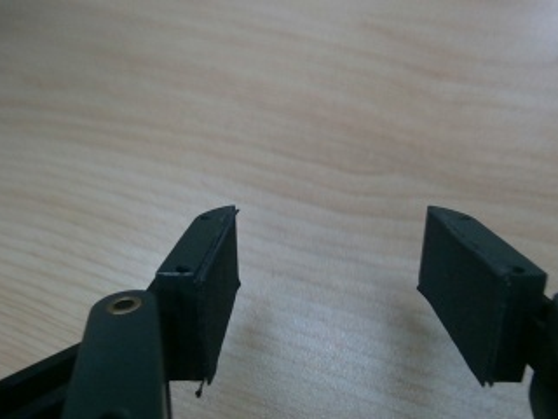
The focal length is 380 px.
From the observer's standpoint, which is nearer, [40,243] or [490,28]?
[40,243]

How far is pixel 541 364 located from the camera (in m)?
0.064

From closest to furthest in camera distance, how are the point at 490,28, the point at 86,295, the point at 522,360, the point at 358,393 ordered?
1. the point at 522,360
2. the point at 358,393
3. the point at 86,295
4. the point at 490,28

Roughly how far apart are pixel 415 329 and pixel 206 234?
2.87 inches

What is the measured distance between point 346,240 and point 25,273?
0.114m

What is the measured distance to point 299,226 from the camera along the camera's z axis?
138 millimetres

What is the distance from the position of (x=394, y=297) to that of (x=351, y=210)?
36 mm

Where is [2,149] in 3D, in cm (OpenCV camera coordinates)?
(-12.1, -2.6, 17.0)

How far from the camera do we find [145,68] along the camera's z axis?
19.3 cm

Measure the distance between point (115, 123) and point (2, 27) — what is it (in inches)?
4.66

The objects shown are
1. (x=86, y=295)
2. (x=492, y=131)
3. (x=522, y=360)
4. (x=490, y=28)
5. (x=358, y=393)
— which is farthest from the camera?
(x=490, y=28)

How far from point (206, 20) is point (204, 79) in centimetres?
5.1

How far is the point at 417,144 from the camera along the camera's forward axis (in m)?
0.154

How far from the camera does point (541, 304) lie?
67 mm

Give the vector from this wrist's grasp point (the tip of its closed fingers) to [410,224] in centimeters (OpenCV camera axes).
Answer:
(3.3, -0.1, 2.3)

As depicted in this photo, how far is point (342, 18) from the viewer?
20.4cm

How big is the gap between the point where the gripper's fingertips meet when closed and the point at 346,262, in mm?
22

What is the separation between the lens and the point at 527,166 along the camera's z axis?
0.472 ft

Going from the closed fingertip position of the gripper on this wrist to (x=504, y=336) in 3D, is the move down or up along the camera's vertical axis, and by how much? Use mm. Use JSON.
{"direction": "down", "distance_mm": 17}

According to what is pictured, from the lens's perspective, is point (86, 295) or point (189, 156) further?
point (189, 156)

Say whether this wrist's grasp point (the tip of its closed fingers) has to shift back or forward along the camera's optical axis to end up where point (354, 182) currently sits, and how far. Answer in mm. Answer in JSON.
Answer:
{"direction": "forward", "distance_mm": 35}

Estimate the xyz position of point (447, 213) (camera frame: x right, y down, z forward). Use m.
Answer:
(0.042, 0.001, 0.092)

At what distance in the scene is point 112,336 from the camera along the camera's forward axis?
59 mm

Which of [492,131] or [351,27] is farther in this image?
[351,27]

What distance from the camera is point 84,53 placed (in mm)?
204

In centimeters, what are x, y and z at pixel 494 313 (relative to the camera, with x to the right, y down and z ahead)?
(4.1, 2.0, 6.9)
